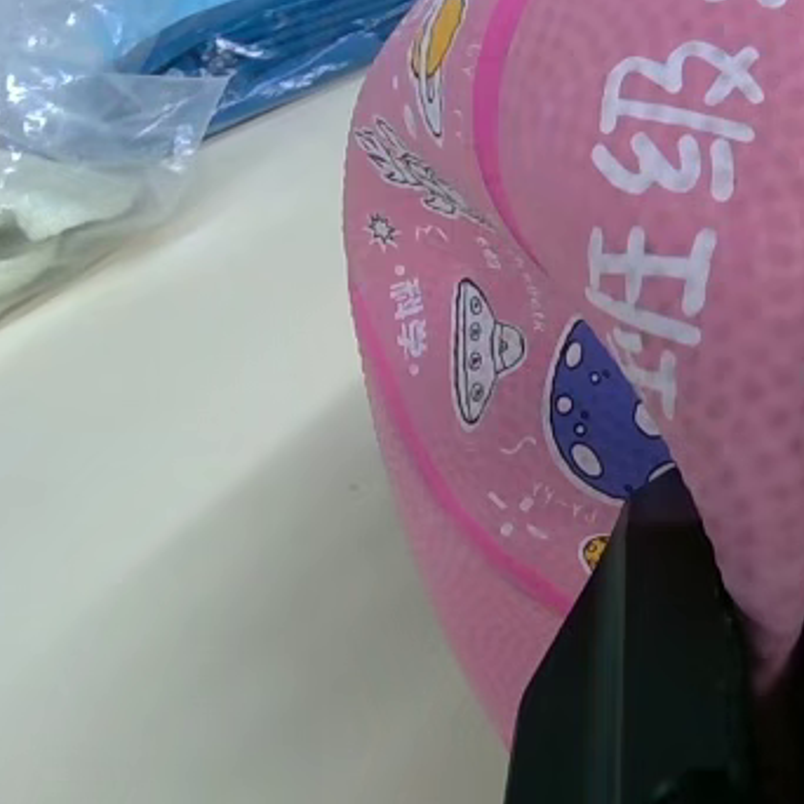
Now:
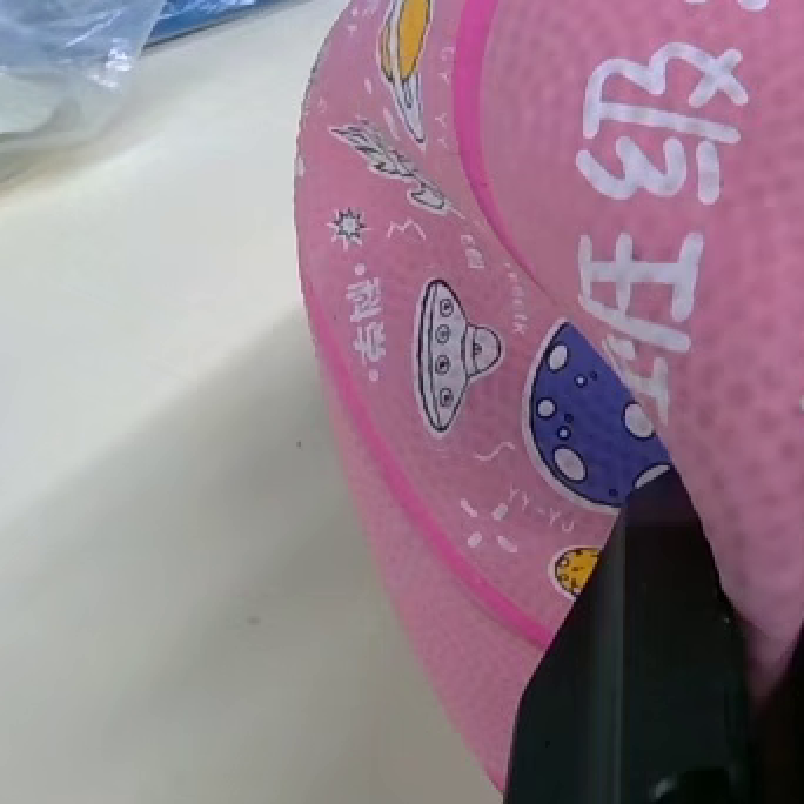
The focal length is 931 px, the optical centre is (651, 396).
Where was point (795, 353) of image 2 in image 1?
moved
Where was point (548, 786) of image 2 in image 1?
on the gripper
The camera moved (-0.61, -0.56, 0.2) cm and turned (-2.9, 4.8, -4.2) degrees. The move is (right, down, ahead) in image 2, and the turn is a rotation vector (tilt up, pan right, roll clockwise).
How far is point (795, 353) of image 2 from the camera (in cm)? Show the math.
Match in image 1: it moved, so can't triangulate
Depth ~ 6.6 cm
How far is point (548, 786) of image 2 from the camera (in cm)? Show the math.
Match in image 1: it moves with the camera, so can't triangulate
Depth ~ 5.8 cm
